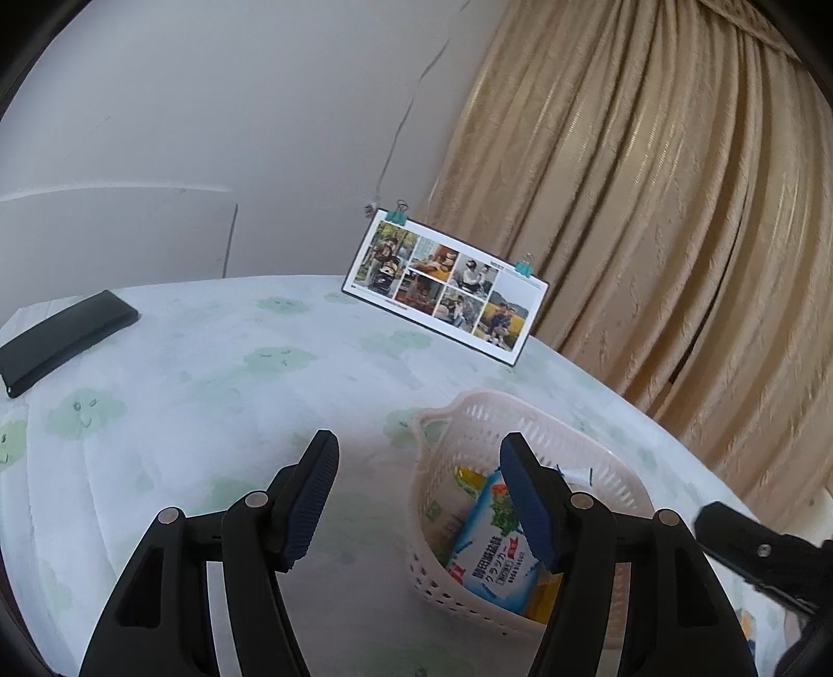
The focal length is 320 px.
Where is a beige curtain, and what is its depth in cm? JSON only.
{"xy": [651, 209], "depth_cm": 64.8}
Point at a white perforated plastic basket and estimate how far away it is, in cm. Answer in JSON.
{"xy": [526, 417], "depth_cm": 22.0}
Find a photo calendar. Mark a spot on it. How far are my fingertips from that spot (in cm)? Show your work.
Where the fingertips would meet: pixel (416, 436), depth ≈ 13.1 cm
Photo calendar: pixel (445, 287), depth ≈ 46.8 cm
Ahead = object depth - fingertip depth = 46.8 - 13.1 = 33.7 cm
Right of the fingertips ≈ 4.3 cm
Down from the fingertips ≈ -13.3 cm
Distance = √(ahead² + right² + down²) = √(33.7² + 4.3² + (-13.3)²) = 36.5 cm
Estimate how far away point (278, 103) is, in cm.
56.9
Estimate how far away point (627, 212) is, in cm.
69.7
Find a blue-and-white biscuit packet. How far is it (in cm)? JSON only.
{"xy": [495, 558], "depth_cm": 12.3}
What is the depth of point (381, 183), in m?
0.981
